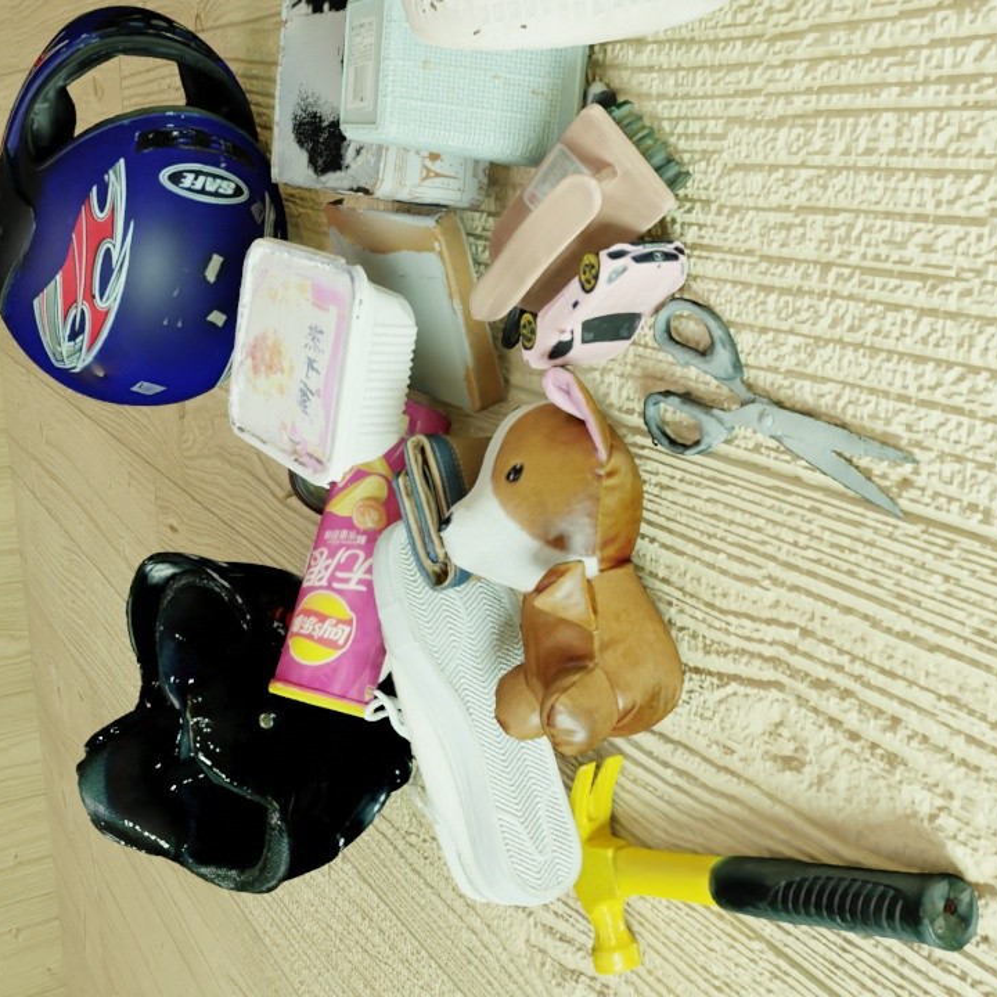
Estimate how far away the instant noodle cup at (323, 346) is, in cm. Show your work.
Edges: (318, 250), (318, 485)
Actual size parallel to the image plane ≈ 15.2 cm
Size in the image = 485 - 250 = 235 px
Focal length ≈ 1270 px
Distance from the camera = focal length × actual size / size in the image = 1270 × 15.2 / 235 = 82.1 cm
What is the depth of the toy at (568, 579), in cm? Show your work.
Edges: (546, 371), (654, 727)
Actual size parallel to the image plane ≈ 20.3 cm
Size in the image = √((654 - 546)² + (727 - 371)²) = 372 px
Distance from the camera = focal length × actual size / size in the image = 1270 × 20.3 / 372 = 69.3 cm
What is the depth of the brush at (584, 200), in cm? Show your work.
Edges: (470, 313), (651, 163)
Actual size parallel to the image plane ≈ 12.3 cm
Size in the image = √((651 - 470)² + (313 - 163)²) = 235 px
Distance from the camera = focal length × actual size / size in the image = 1270 × 12.3 / 235 = 66.5 cm
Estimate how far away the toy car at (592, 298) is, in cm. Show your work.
Edges: (534, 369), (672, 242)
Actual size parallel to the image plane ≈ 9.8 cm
Size in the image = √((672 - 534)² + (369 - 242)²) = 188 px
Distance from the camera = focal length × actual size / size in the image = 1270 × 9.8 / 188 = 66.2 cm
